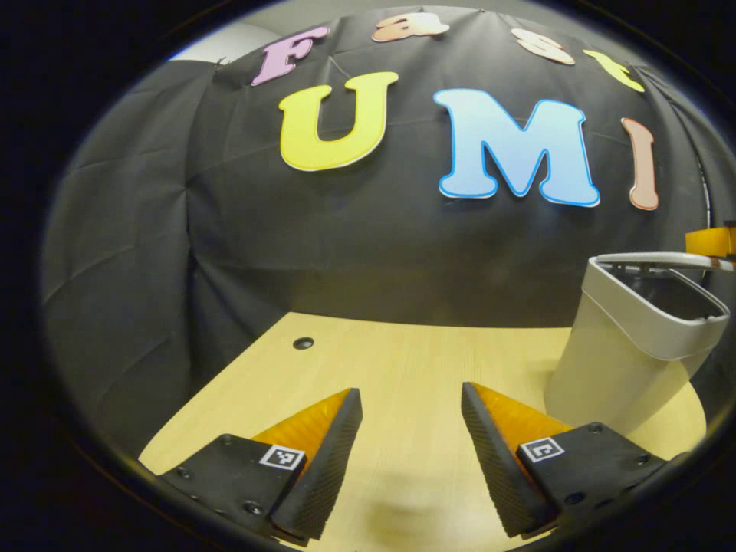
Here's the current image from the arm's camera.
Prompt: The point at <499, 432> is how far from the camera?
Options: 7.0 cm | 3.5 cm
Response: 7.0 cm

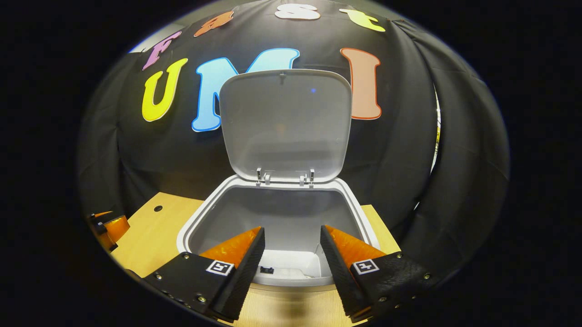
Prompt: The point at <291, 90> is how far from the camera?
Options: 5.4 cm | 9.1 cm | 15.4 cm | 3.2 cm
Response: 15.4 cm

